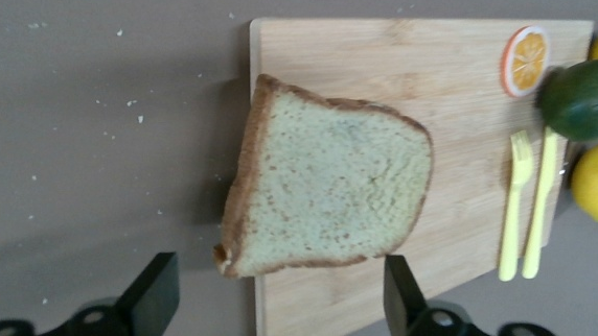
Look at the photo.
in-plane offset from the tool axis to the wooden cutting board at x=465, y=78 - right by 129 mm; up by 75 mm
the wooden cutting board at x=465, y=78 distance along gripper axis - 149 mm
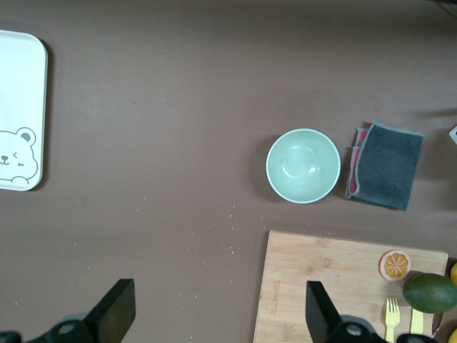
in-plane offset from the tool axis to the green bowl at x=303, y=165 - right by 120 mm; up by 47 mm
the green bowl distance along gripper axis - 348 mm
